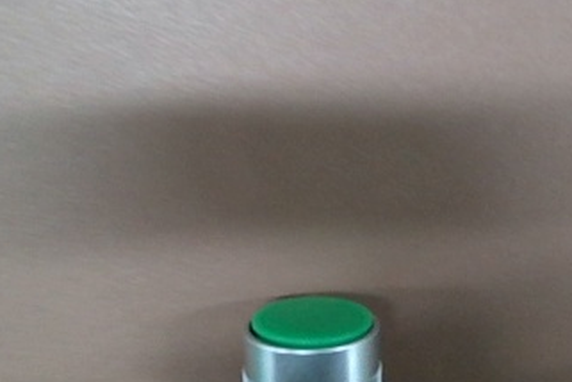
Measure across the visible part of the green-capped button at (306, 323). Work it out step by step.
Actual span: about 2.4 cm
Edges: (252, 323), (375, 323)
Apparent span = 375 - 252 = 123 px
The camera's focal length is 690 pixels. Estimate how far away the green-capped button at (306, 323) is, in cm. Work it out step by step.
Distance = focal length * actual span / apparent span = 690 * 2.4 / 123 = 13.5 cm
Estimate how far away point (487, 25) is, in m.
0.145
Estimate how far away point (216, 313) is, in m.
0.150
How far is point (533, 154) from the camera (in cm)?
15.2
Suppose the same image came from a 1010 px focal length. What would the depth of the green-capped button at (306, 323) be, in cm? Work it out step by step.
Distance = focal length * actual span / apparent span = 1010 * 2.4 / 123 = 19.7 cm
